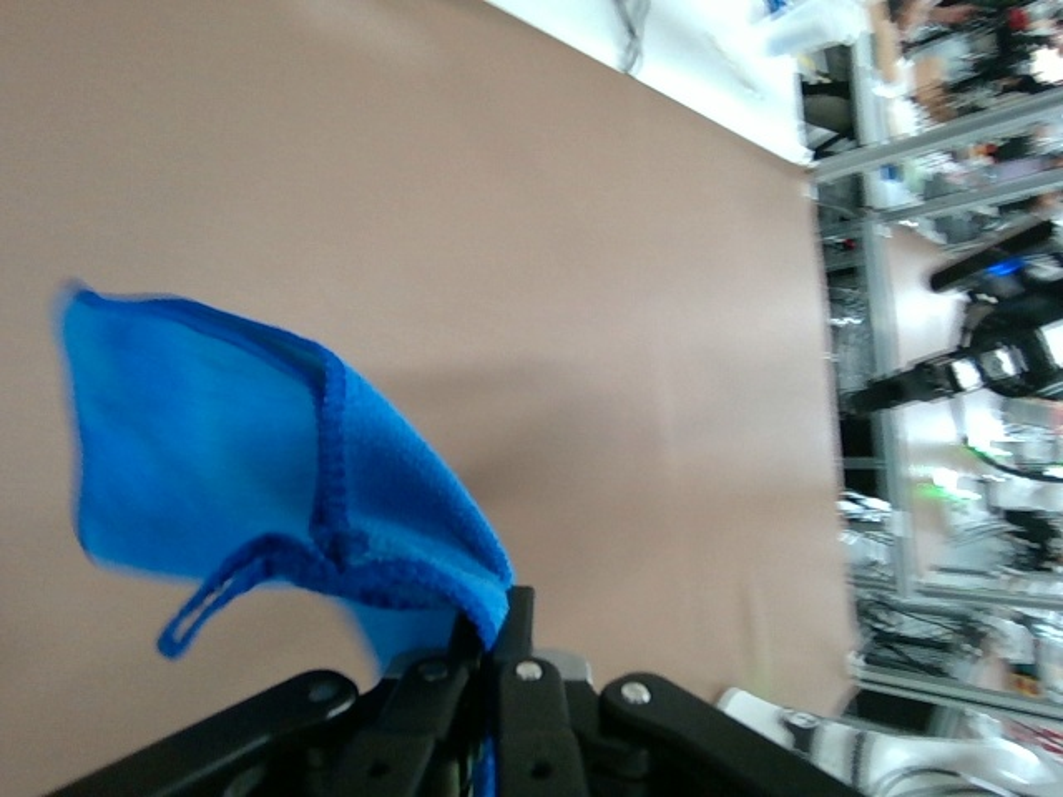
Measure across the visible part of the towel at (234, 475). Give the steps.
Real size ~ 12.8 cm
Opposite edges: (81, 471), (461, 483)
Size in pixels = sqrt((461 - 81)**2 + (483 - 471)**2) = 380 px
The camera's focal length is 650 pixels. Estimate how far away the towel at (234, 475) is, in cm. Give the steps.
Depth = focal length * real size / size in pixels = 650 * 12.8 / 380 = 21.9 cm
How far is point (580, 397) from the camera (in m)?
0.77
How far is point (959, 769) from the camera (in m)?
0.82
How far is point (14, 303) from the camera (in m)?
0.37
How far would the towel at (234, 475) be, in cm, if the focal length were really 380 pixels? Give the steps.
Depth = focal length * real size / size in pixels = 380 * 12.8 / 380 = 12.8 cm
